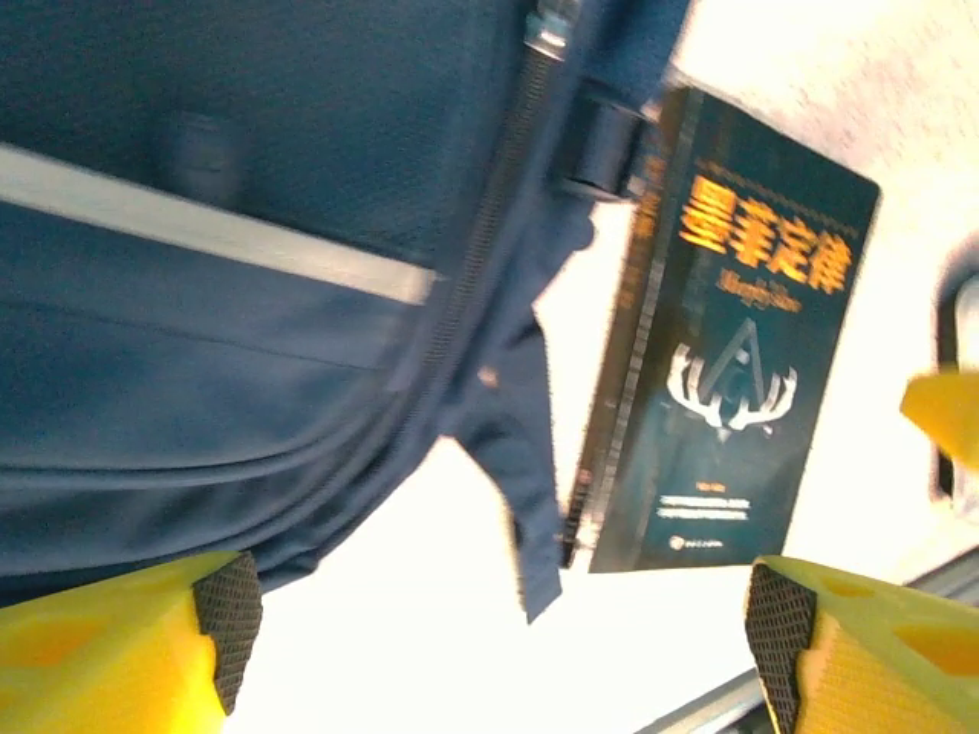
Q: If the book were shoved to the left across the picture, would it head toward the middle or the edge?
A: The middle.
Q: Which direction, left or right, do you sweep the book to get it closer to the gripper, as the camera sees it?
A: Left.
